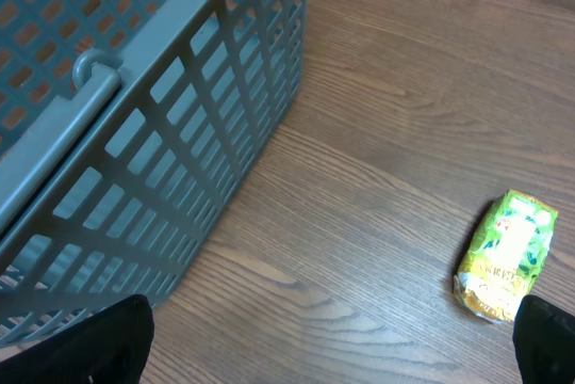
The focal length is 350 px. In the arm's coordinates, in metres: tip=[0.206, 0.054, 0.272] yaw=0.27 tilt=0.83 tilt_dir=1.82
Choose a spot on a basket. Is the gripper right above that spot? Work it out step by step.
Basket: at (111, 185)
Where the gripper would land: (317, 325)
Gap right in the image ≈ -0.111 m
Gap up in the image ≈ 0.065 m
Image right, in the arm's axes = (cos(yaw), sin(yaw)) = (cos(0.27), sin(0.27)) = (0.964, 0.267)
Image up, in the arm's axes = (-sin(yaw), cos(yaw)) = (-0.267, 0.964)
Move = gap right · image right + gap up · image up = -0.111 · (0.964, 0.267) + 0.065 · (-0.267, 0.964) = (-0.124, 0.033) m
Target = tip + move = (0.206, 0.054) + (-0.124, 0.033) = (0.082, 0.087) m
Length of the move = √((-0.124)² + 0.033²) = 0.128 m
Lined up (within 0.02 m)? 0.128 ≥ 0.02, so no
